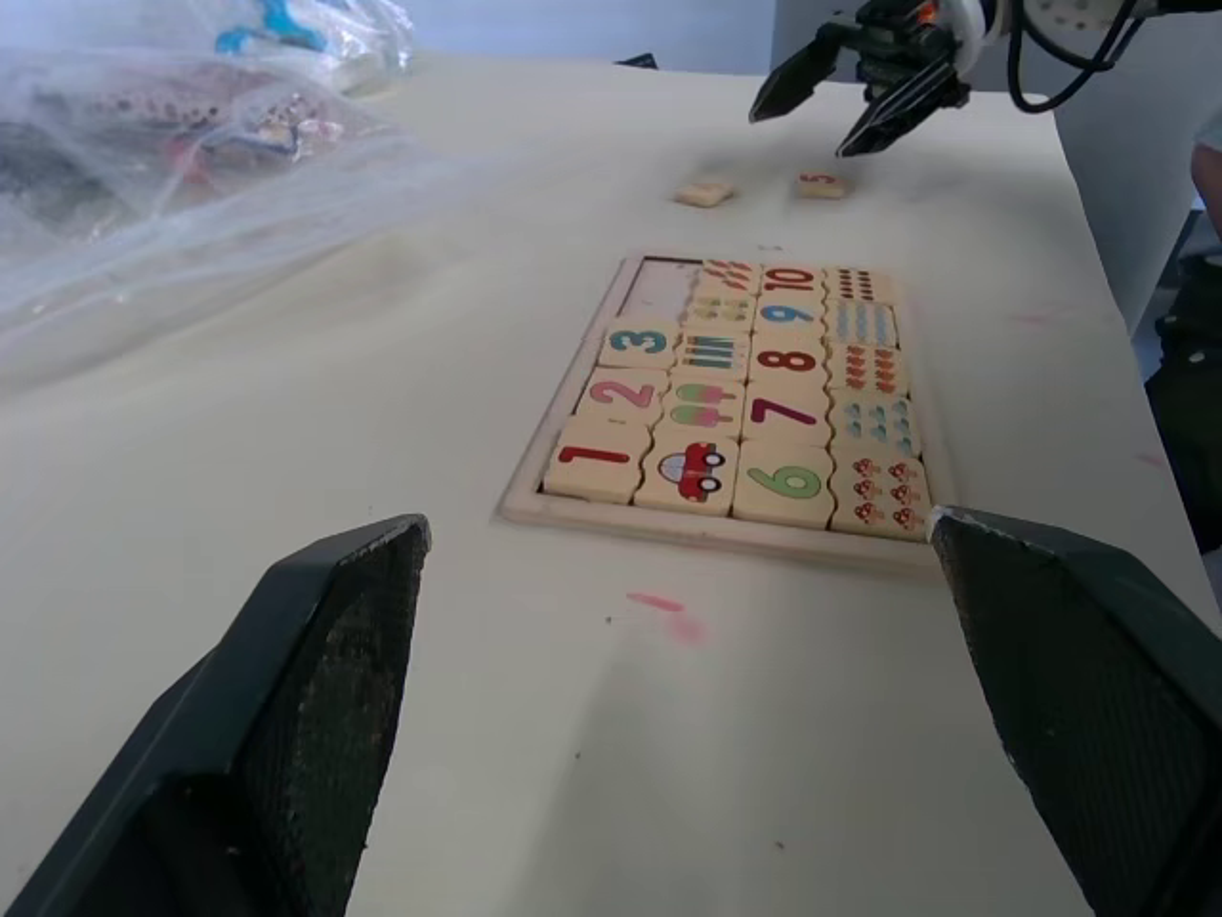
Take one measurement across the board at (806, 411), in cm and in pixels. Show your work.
Real span ≈ 13.1 cm
Edges: (564, 379), (940, 429)
Apparent span = √((940 − 564)² + (429 − 379)²) = 379 px
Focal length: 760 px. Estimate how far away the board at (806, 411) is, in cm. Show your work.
Distance = focal length × real span / apparent span = 760 × 13.1 / 379 = 26.3 cm
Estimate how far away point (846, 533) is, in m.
0.213
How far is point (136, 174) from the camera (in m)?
0.439
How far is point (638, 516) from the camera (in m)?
0.218
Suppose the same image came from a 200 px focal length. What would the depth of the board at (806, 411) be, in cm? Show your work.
Distance = focal length × real span / apparent span = 200 × 13.1 / 379 = 6.9 cm
